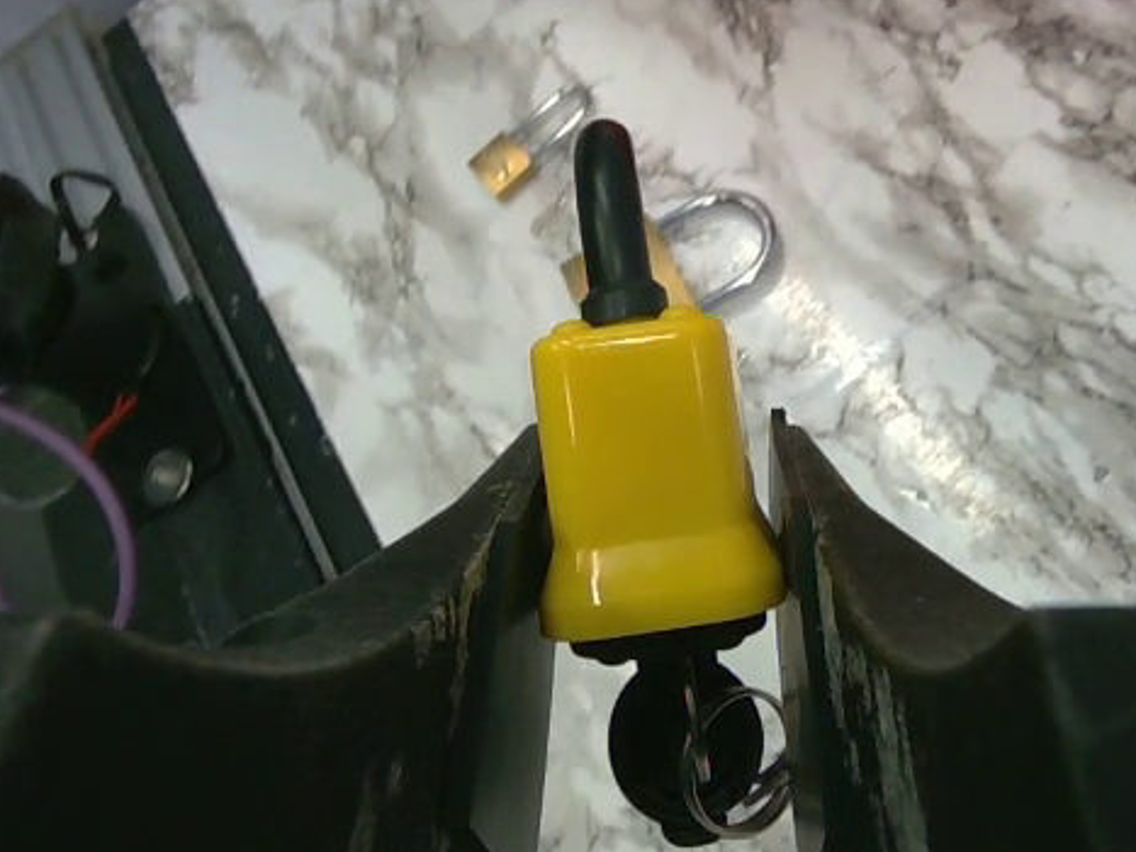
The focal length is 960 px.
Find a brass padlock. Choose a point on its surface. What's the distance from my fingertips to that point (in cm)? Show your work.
Where the fingertips would meet: at (670, 450), depth ≈ 14.9 cm
Brass padlock: at (512, 154), depth ≈ 50.0 cm
Forward = object depth - fingertip depth = 50.0 - 14.9 = 35.1 cm
Right of the fingertips ≈ -9.7 cm
Down from the fingertips ≈ -10.8 cm
Straight-line distance = √(forward² + right² + down²) = √(35.1² + (-9.7)² + (-10.8)²) = 38.0 cm
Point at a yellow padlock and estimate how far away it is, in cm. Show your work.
Position in the image: (662, 539)
Edge pixels: (594, 125), (666, 629)
Span in the image = √((666 - 594)² + (629 - 125)²) = 509 px
Actual span ≈ 5.8 cm
Distance = focal length × actual span / span in the image = 960 × 5.8 / 509 = 10.9 cm
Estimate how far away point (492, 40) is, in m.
0.542
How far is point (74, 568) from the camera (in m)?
0.491
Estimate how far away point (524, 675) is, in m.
0.108
